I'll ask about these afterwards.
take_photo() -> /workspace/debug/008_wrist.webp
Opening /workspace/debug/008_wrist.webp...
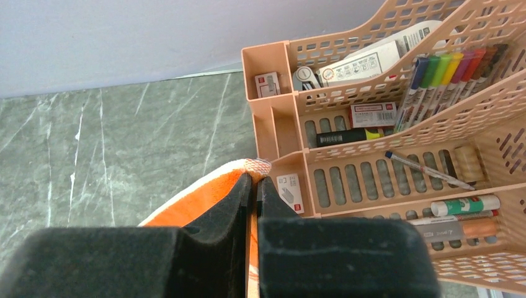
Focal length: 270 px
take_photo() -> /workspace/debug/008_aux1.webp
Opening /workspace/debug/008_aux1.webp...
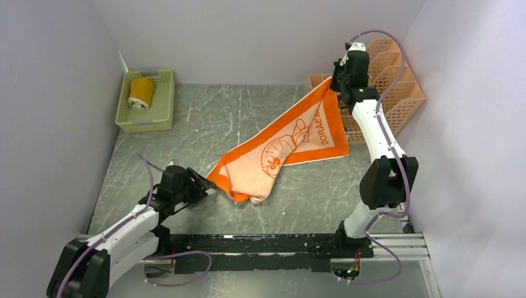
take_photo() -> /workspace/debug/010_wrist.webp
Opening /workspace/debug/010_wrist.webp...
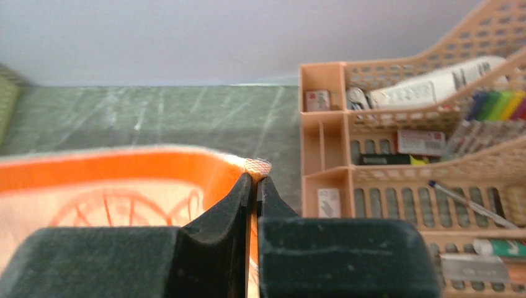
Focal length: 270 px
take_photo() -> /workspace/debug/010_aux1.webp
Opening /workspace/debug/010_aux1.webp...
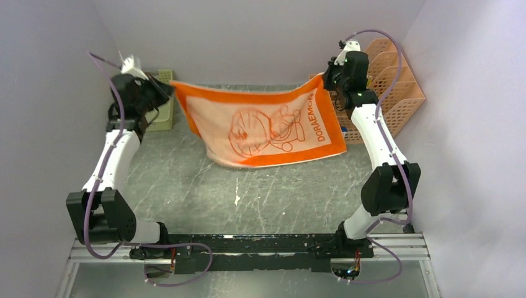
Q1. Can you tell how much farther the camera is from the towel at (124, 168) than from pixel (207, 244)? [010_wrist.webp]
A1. My estimate is 14.2cm.

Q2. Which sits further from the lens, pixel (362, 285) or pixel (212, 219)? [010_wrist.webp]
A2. It would be pixel (212, 219).

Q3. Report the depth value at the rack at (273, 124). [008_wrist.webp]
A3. About 37.8cm.

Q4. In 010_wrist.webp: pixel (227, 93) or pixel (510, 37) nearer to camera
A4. Pixel (510, 37) is nearer.

